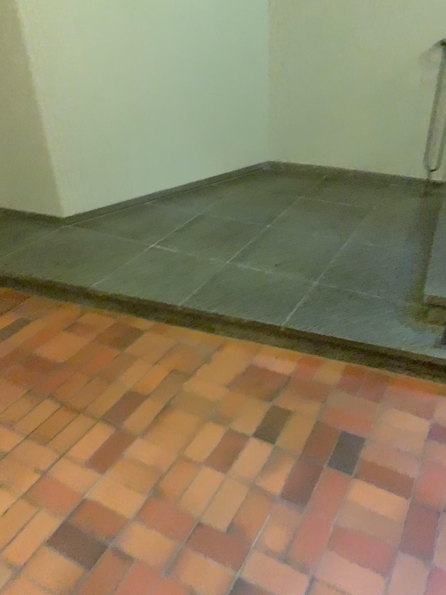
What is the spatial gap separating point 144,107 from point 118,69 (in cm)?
31

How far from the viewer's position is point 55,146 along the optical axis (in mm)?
3209

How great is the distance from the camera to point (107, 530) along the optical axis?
5.40 ft

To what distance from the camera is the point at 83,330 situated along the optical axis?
2.64 m

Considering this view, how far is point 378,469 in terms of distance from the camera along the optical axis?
1813 millimetres

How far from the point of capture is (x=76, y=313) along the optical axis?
9.07 feet

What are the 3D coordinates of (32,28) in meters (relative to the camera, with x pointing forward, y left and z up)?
(2.85, 1.09, 1.51)

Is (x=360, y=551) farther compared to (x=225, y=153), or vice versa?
(x=225, y=153)

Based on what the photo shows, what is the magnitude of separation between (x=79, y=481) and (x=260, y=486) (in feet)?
2.18

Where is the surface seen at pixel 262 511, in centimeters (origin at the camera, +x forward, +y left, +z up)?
(168, -14, -75)

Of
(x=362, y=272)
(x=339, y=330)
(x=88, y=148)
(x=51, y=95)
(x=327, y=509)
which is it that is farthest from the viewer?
(x=88, y=148)

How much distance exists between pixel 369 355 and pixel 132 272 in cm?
138

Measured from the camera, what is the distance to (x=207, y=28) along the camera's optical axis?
3566 mm

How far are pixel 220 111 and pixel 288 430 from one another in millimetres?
2787

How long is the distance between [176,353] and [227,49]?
8.23ft

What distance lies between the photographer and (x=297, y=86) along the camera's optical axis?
156 inches

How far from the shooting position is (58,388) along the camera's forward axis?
89.1 inches

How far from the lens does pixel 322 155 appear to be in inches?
163

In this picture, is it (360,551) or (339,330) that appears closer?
(360,551)

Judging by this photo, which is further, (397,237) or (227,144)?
(227,144)

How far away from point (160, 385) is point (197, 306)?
0.47 meters

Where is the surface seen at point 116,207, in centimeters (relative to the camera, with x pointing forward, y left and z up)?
(367, 78, 62)

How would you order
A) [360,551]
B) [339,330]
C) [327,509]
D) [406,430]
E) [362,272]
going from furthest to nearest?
[362,272] → [339,330] → [406,430] → [327,509] → [360,551]
